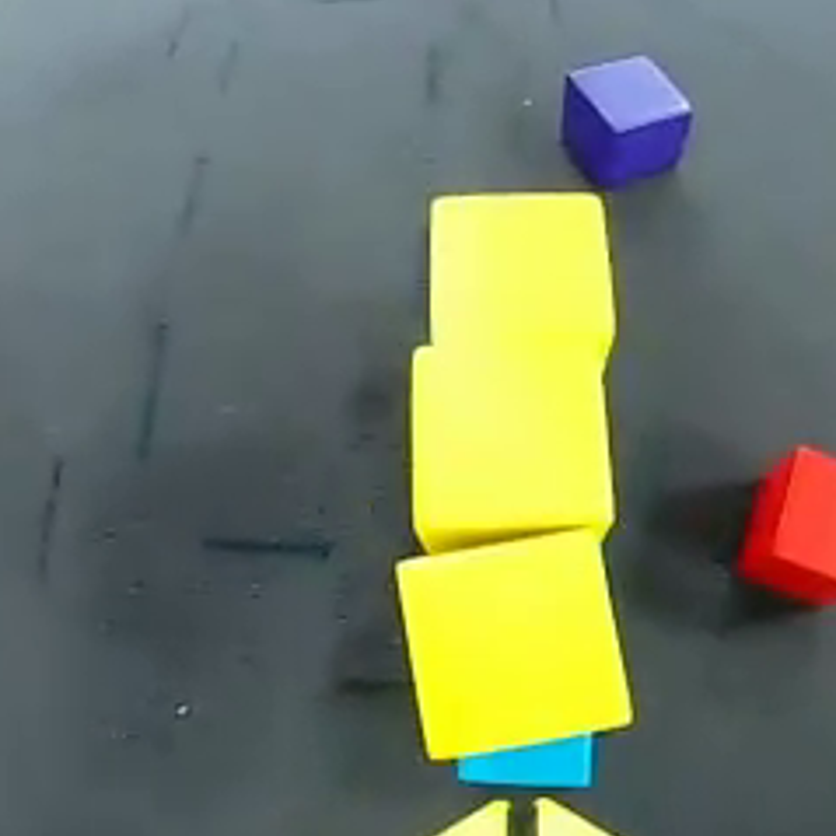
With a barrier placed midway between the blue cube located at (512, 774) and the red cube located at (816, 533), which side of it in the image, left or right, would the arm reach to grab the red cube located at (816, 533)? right
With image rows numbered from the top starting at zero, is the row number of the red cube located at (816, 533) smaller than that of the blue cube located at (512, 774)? yes
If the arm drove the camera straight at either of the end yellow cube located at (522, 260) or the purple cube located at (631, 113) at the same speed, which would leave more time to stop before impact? the purple cube
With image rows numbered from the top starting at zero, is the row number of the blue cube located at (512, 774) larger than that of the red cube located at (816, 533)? yes
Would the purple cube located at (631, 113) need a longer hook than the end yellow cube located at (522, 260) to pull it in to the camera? yes
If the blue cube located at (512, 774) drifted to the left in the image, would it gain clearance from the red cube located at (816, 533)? yes
